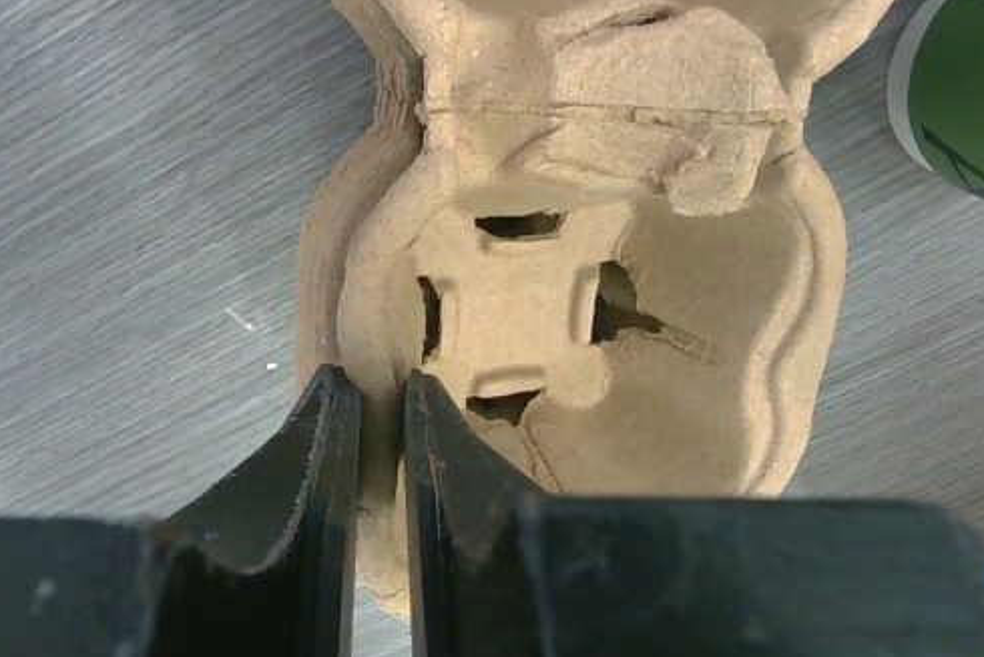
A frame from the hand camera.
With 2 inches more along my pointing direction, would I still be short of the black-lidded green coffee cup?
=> Yes.
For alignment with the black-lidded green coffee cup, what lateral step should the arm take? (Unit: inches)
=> 5.4 inches to the right.
